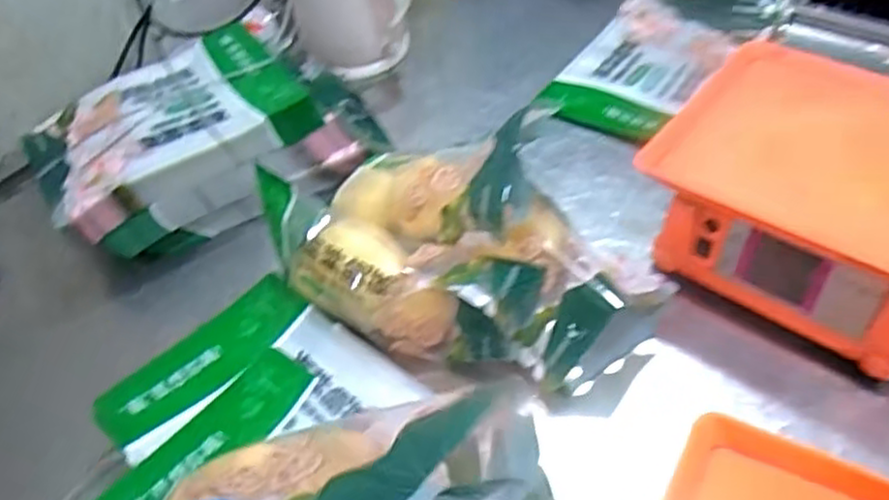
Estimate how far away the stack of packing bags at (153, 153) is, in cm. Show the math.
Endpoints: (53, 217), (308, 88)
Real size ≈ 33.4 cm
Size in pixels = √((308 - 53)² + (217 - 88)²) = 286 px
Focal length ≈ 740 px
Distance from the camera = focal length × real size / size in pixels = 740 × 33.4 / 286 = 86.4 cm
